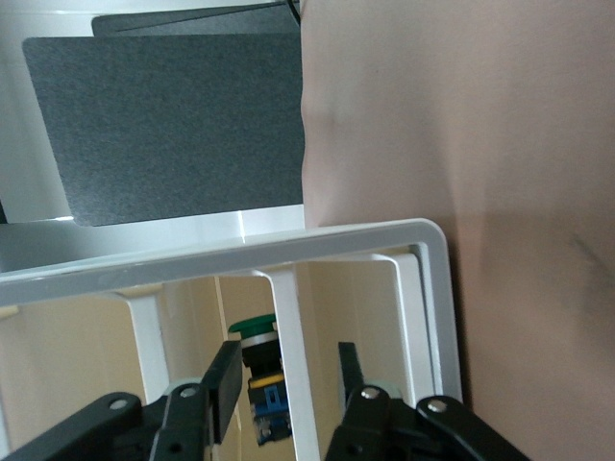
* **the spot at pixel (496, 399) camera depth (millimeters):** 177
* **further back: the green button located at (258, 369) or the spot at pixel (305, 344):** green button located at (258, 369)
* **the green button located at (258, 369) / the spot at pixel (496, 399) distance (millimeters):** 140
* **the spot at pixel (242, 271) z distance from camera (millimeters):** 170
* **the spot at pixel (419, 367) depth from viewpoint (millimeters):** 201
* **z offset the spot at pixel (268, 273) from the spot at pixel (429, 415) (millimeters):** 72
